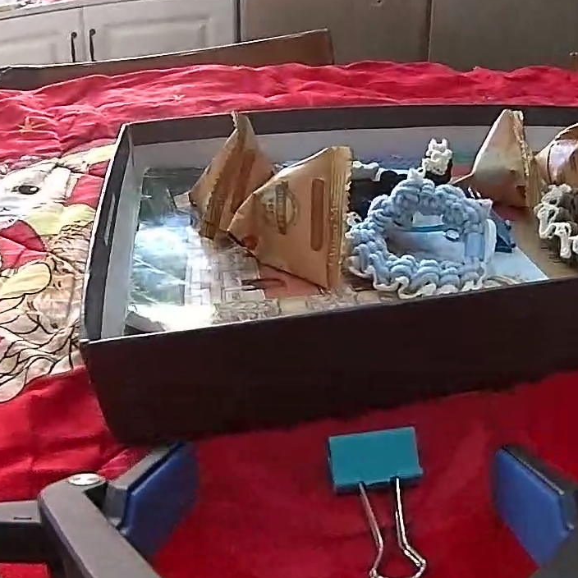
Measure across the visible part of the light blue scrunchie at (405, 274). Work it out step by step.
True size: about 5.8 cm
Edges: (366, 216), (489, 270)
Apparent size = sqrt((489 - 366)^2 + (270 - 216)^2) = 134 px
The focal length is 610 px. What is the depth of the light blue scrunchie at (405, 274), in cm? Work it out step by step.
Distance from the camera = focal length * true size / apparent size = 610 * 5.8 / 134 = 26.4 cm
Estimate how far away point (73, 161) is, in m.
0.39
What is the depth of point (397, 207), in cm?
26.7
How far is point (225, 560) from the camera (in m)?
0.15
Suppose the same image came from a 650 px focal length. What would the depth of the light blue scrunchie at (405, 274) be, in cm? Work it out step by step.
Distance from the camera = focal length * true size / apparent size = 650 * 5.8 / 134 = 28.1 cm
